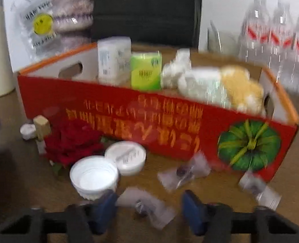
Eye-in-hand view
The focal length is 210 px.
depth reading for point (45, 168) = 8 in
estimated depth of point (198, 175) = 7 in
point (180, 156) range from camera = 8 in
Euclidean point (180, 156)–point (7, 52) = 15 in
point (250, 45) distance to camera = 17 in
